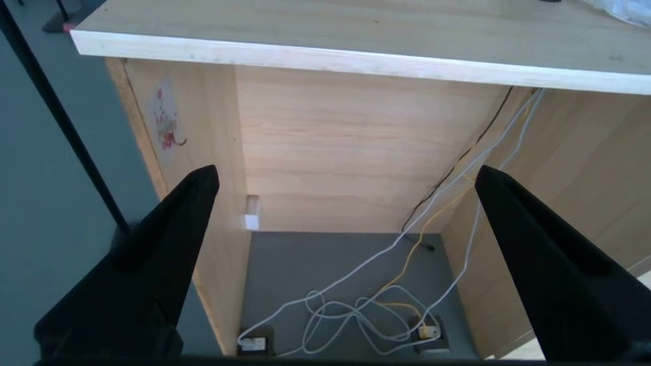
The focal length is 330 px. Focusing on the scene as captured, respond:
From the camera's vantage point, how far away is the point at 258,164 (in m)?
1.01

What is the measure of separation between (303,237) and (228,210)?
526 mm

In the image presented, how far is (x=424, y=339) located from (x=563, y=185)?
61.3 centimetres

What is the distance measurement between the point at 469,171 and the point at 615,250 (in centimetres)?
45.9

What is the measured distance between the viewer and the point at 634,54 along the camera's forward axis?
328 mm

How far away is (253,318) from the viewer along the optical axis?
3.538 ft

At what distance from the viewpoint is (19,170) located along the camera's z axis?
1.27 m

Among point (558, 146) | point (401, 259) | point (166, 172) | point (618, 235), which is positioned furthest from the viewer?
point (401, 259)

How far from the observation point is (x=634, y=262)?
639 millimetres

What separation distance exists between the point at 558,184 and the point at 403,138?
1.281ft

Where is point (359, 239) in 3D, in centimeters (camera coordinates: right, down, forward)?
(11.8, 17.0, 128.7)

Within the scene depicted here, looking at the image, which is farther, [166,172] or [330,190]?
[330,190]

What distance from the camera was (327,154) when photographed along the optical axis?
3.284 feet

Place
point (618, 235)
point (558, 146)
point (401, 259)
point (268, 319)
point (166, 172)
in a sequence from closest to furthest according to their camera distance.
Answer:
point (166, 172), point (618, 235), point (558, 146), point (268, 319), point (401, 259)

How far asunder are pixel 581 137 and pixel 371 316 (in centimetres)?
75.8

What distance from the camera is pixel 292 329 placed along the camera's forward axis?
1070 mm

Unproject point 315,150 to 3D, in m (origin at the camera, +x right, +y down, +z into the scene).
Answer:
(-0.035, -0.123, 0.988)

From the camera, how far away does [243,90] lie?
2.717ft

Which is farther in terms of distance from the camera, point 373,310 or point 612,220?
point 373,310

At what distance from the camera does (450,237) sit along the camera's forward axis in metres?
1.26

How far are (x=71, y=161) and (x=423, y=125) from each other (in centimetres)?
129.5

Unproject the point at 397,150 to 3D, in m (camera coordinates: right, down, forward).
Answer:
(0.203, -0.126, 1.009)

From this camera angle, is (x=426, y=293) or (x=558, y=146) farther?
(x=426, y=293)
